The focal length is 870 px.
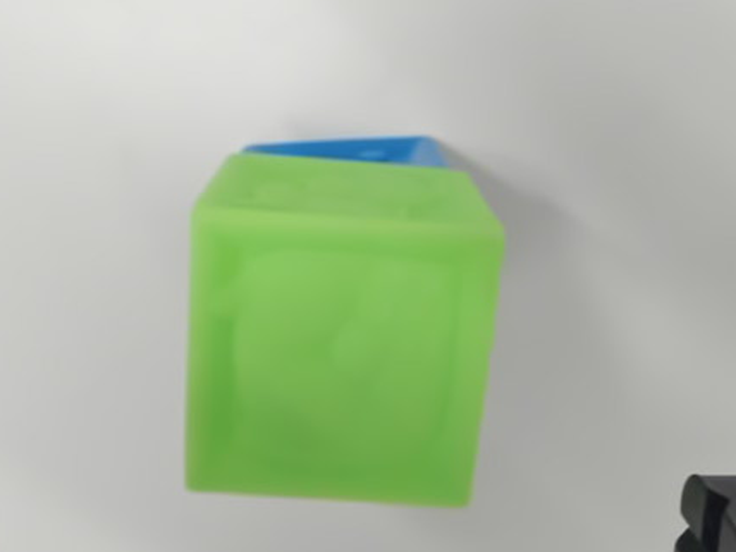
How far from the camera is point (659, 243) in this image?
0.26 m

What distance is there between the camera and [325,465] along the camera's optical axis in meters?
0.16

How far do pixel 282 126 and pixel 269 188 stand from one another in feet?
0.28

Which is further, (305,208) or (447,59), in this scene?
(447,59)

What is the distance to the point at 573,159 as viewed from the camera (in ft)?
0.83

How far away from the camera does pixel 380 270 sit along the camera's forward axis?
15.3cm

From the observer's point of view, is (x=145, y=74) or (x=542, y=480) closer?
(x=145, y=74)

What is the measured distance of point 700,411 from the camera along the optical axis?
27.7cm

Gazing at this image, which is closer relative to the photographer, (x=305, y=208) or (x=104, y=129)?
(x=305, y=208)

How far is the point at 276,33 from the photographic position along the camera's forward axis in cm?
24.2

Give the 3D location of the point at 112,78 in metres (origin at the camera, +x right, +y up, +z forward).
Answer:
(-0.072, 0.056, 0.244)

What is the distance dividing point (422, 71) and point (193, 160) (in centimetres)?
7.1

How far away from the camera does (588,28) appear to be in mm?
243

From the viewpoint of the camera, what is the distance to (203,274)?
151mm

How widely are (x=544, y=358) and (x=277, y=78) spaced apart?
117 mm

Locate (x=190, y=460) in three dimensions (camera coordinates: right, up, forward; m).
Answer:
(-0.033, -0.034, 0.162)

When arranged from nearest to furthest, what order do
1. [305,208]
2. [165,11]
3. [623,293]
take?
1. [305,208]
2. [165,11]
3. [623,293]

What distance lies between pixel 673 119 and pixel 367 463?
0.481 ft

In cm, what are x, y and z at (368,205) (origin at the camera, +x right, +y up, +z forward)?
(0.0, 1.3, 16.3)

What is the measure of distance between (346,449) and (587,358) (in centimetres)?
13.0

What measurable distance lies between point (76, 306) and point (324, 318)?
0.442ft

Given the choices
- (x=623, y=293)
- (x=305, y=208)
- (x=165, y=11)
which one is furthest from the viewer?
(x=623, y=293)

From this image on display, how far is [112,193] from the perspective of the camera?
9.99 inches
